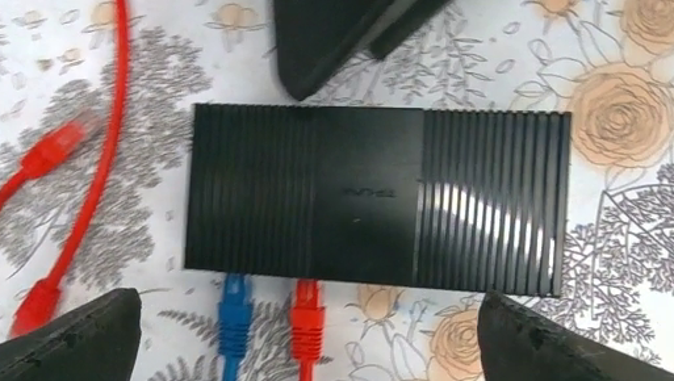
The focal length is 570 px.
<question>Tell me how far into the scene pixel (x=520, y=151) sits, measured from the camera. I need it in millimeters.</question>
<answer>202 mm from the camera.</answer>
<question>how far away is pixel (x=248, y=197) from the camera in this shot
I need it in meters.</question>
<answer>Depth: 0.214 m.</answer>
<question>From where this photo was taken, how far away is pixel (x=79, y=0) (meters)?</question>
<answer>That's 0.261 m.</answer>
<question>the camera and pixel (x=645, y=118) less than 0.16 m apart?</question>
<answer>No</answer>
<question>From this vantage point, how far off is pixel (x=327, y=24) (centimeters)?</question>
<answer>That's 16.7 cm.</answer>
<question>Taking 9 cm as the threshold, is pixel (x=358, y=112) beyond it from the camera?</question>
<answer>Yes</answer>
